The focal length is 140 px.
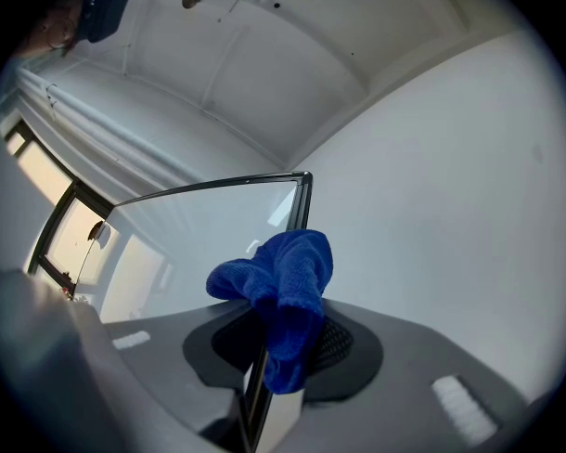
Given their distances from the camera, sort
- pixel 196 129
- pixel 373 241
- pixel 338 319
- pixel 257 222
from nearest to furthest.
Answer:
pixel 338 319 < pixel 257 222 < pixel 373 241 < pixel 196 129

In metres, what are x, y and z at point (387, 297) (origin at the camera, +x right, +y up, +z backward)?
(0.224, -0.154, -0.242)

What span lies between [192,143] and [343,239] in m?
1.54

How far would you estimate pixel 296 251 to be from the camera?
98 millimetres

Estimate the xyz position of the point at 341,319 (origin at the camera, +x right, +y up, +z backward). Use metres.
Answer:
(0.031, -0.049, -0.063)

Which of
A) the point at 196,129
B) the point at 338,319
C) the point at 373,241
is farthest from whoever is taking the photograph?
the point at 196,129

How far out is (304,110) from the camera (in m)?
1.26

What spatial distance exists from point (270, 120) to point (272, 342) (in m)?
1.82

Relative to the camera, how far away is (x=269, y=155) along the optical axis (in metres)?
1.58

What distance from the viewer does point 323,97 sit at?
3.690 ft

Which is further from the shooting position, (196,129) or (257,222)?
(196,129)

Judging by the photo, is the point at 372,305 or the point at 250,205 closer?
the point at 250,205

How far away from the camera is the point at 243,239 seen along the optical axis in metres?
0.16

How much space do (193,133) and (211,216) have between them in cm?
154.9

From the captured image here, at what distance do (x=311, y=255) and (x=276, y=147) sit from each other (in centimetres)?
180.5

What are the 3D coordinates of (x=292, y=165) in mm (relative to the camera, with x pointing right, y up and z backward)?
(114, 717, -1573)

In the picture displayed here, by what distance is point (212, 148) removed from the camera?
123.1 cm

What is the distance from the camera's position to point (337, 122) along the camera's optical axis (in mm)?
1217

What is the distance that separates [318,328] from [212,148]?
5.331ft

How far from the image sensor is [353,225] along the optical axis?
0.41 m

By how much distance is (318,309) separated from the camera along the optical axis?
0.07m

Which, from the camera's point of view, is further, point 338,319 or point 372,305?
point 372,305

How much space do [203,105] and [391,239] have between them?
206.6 cm
